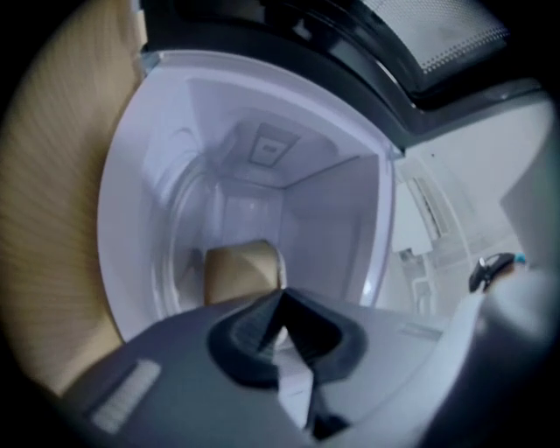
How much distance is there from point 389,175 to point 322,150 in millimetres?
80

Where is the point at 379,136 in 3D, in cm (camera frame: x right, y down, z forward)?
(9.6, -8.7, 9.8)

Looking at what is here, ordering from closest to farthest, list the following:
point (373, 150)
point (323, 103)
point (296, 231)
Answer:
point (323, 103) < point (373, 150) < point (296, 231)

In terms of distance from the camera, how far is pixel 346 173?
14.7cm

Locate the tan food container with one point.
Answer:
(243, 271)

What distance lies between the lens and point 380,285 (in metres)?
0.12

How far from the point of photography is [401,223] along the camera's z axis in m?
1.41

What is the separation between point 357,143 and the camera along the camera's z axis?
0.340 feet

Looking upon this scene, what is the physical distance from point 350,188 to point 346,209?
0.03m

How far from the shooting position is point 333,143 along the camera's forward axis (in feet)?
0.36

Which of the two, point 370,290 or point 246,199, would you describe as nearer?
point 370,290

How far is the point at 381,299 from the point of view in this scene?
129.0 cm

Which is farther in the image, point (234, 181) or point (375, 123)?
point (234, 181)

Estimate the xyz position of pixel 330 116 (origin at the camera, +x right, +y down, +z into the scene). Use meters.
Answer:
(0.039, -0.086, 0.084)

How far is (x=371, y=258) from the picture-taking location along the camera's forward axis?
11.3 cm

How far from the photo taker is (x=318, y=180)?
202 mm

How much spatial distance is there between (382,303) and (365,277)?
1913mm

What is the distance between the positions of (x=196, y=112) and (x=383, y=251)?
21.8cm
